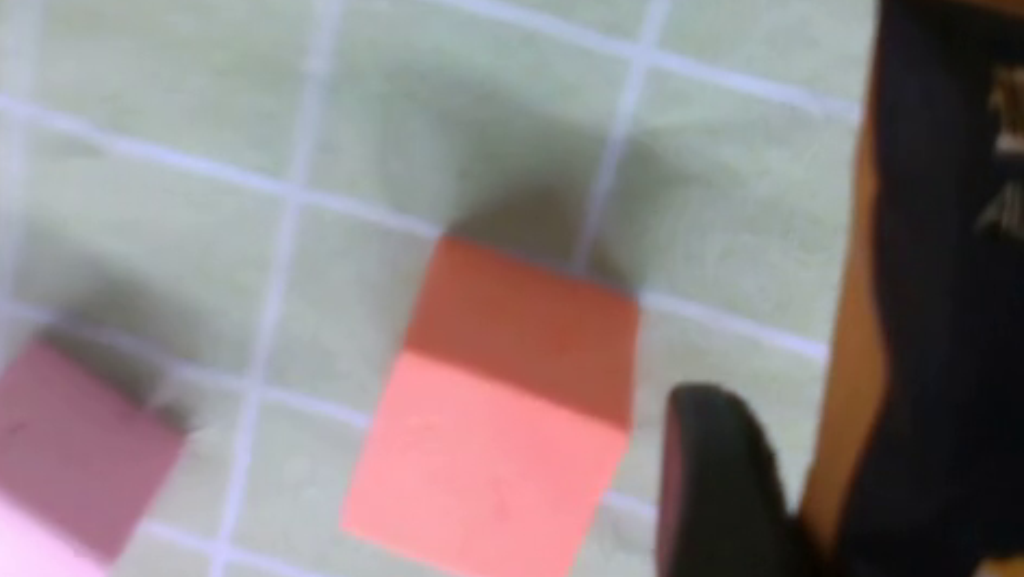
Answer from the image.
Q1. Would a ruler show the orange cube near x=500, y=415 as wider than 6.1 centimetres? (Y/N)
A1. N.

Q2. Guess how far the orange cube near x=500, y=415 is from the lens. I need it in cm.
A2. Around 18.1 centimetres.

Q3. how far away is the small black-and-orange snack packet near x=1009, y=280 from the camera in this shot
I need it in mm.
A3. It's roughly 84 millimetres from the lens.

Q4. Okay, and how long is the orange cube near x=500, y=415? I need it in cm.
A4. Looks like 4.8 centimetres.

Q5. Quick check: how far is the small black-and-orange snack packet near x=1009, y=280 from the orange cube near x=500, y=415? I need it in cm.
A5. About 10.6 centimetres.

